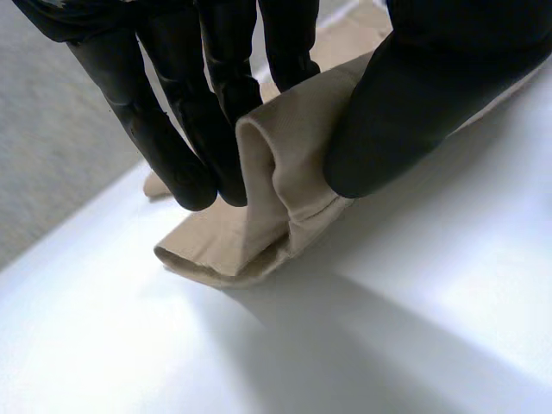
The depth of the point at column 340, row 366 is 20.4 cm.
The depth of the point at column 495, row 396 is 16.6 cm.
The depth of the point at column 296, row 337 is 22.8 cm.
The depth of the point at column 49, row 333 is 37.4 cm.
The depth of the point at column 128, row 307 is 33.7 cm.
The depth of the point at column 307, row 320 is 23.4 cm.
